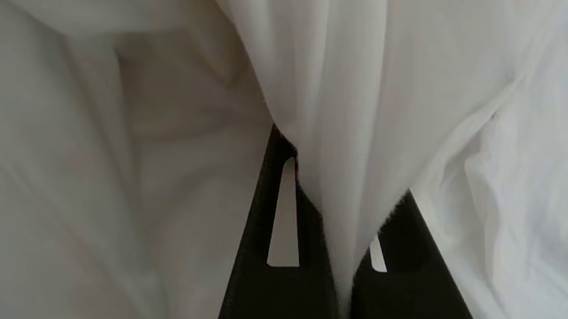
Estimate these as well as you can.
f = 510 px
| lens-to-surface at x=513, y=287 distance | 18.6 cm |
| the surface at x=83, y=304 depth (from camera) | 18.3 cm |
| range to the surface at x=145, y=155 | 18.3 cm |
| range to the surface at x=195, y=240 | 18.0 cm |
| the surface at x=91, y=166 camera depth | 18.0 cm |
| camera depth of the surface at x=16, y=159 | 17.7 cm |
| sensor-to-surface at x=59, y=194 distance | 18.0 cm |
